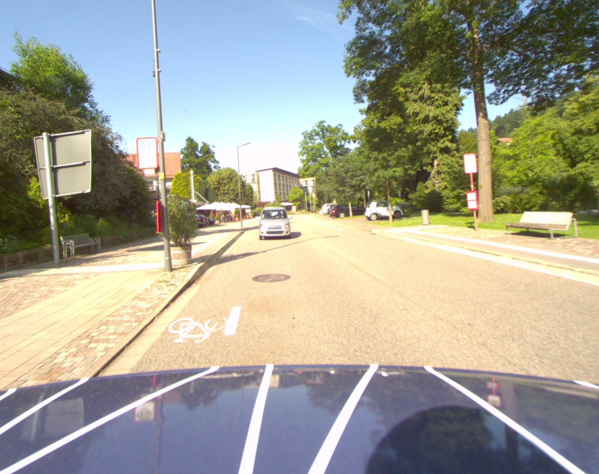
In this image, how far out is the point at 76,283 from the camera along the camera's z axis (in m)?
7.10

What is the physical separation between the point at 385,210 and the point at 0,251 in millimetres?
23458

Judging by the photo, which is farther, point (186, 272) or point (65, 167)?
point (65, 167)

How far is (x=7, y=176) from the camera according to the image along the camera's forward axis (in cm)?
989

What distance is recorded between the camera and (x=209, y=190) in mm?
58162

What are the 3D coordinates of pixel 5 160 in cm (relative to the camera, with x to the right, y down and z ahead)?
(-1256, -325, 1179)

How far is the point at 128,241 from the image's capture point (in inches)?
602

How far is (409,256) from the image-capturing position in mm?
10264

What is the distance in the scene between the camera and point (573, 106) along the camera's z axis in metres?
59.5

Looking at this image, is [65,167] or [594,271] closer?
[594,271]

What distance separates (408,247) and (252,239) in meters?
8.39

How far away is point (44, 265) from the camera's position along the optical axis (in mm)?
9586

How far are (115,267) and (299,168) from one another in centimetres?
5670

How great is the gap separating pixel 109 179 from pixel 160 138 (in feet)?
33.3

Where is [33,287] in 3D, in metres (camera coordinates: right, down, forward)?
(-6.34, 1.19, 6.87)

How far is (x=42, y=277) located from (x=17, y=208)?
4.01 m

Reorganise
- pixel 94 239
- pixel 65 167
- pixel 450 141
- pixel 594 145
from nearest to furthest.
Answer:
pixel 65 167 < pixel 94 239 < pixel 450 141 < pixel 594 145

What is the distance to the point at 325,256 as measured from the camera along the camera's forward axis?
1056 centimetres

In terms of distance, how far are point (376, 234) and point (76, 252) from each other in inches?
542

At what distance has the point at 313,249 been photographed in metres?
12.5

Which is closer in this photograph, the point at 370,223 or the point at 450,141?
the point at 370,223

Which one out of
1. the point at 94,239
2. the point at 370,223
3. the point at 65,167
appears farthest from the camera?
the point at 370,223

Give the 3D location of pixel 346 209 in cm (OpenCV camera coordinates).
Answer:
(507, -322, 3515)
